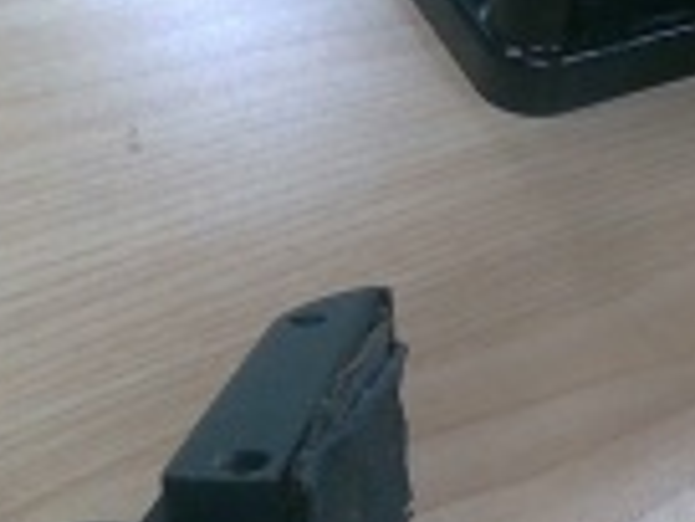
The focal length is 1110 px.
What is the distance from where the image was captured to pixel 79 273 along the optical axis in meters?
0.202

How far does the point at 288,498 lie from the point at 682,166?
0.156 metres

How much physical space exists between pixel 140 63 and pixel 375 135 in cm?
5.0

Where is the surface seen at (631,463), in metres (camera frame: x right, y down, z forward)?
(0.045, 0.032, 0.170)

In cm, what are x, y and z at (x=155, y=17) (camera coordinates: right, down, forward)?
(-3.7, -4.9, 24.7)

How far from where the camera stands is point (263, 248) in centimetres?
20.4

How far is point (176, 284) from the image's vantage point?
0.655 feet

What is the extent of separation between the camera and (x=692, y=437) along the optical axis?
0.173 m

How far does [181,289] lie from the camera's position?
0.653 ft

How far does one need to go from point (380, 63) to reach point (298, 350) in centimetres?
14.7

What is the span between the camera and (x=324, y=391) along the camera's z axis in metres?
0.090

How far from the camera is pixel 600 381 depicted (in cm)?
18.1

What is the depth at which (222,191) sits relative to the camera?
0.701 feet

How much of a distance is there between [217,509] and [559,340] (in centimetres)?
11.8

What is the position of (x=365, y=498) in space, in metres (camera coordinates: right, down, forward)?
(0.002, 0.020, 0.093)

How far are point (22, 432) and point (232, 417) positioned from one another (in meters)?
0.104

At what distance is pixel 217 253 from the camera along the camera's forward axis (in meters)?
0.204
